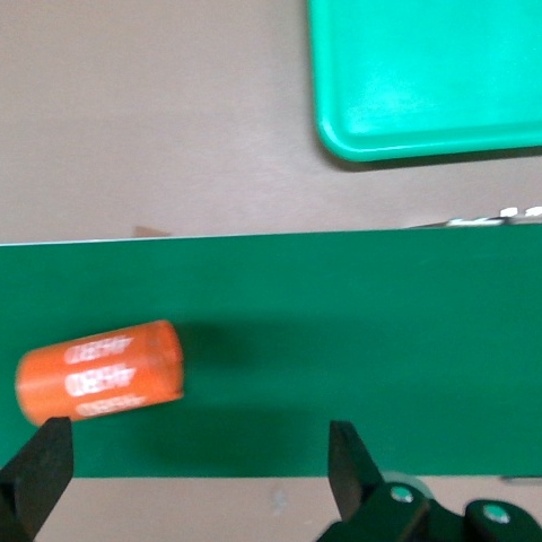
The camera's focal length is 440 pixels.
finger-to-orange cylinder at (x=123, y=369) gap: 7.2 cm.
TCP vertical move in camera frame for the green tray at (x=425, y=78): Up.
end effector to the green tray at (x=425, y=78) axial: 17.0 cm.
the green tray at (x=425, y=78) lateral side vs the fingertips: Right.
